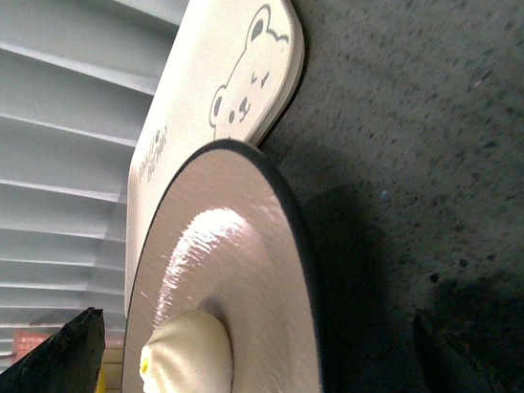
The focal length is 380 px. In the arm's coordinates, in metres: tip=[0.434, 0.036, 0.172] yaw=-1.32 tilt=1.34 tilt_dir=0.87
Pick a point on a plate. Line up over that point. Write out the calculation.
Plate: at (228, 252)
Spot straight below the gripper: (301, 324)
Error right in the image ≈ -0.082 m
Error up in the image ≈ 0.050 m
Image right, in the arm's axes = (cos(yaw), sin(yaw)) = (cos(-1.32), sin(-1.32)) = (0.248, -0.969)
Image up, in the arm's axes = (-sin(yaw), cos(yaw)) = (0.969, 0.248)
Move = error right * image right + error up * image up = -0.082 * (0.248, -0.969) + 0.050 * (0.969, 0.248) = (0.028, 0.092) m
New position = tip + move = (0.434, 0.036) + (0.028, 0.092) = (0.462, 0.128) m
Distance to move = sqrt(0.028^2 + 0.092^2) = 0.096 m
Lined up before the move (within 0.02 m)? 0.096 >= 0.02, so no
